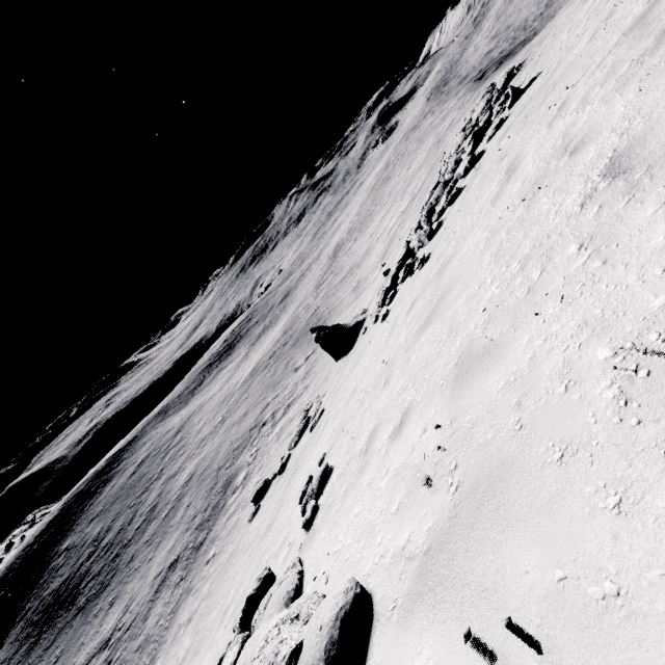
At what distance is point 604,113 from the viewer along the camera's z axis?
12.5 feet

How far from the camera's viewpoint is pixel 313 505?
6273mm

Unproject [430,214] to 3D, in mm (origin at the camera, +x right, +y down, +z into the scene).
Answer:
(3918, -4705, 13266)

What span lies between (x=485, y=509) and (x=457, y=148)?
72.8ft

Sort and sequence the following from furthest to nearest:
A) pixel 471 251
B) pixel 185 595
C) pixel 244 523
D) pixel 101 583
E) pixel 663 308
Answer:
pixel 101 583 > pixel 185 595 > pixel 244 523 > pixel 471 251 > pixel 663 308

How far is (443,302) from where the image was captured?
5.64m

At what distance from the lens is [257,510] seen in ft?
45.9

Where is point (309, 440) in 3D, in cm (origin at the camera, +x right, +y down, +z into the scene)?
(-90, 413, 1277)

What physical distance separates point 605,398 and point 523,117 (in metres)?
9.10

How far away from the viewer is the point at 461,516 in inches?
87.7

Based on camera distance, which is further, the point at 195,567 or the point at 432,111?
the point at 432,111

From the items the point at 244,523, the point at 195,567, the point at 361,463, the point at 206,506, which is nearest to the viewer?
the point at 361,463

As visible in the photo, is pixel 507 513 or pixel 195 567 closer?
pixel 507 513

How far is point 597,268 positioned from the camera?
2.37 meters

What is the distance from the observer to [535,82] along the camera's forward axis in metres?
10.0

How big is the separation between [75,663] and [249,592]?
28068 millimetres

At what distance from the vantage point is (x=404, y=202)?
31688 mm

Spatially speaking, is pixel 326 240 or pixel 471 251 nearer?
pixel 471 251

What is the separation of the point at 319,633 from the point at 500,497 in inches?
73.4

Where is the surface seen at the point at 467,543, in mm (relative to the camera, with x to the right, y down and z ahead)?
(828, 1302, 2047)

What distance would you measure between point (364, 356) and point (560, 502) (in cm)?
947

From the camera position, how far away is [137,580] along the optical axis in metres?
23.0

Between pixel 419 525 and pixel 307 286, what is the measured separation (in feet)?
163
